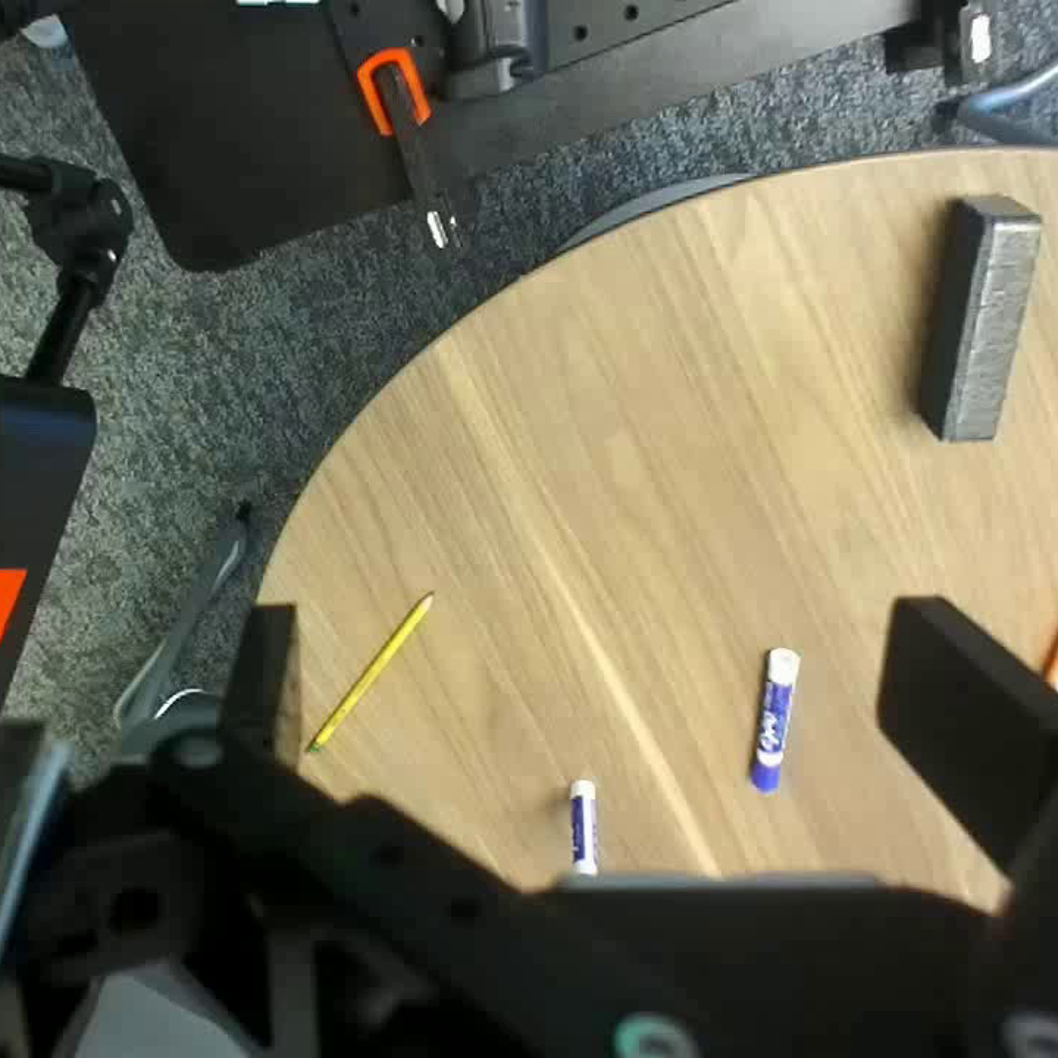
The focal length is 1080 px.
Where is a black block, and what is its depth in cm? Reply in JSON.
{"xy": [983, 325], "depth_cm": 60.0}
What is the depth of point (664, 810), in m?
0.854
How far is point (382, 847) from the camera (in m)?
0.092
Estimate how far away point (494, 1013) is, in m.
0.073
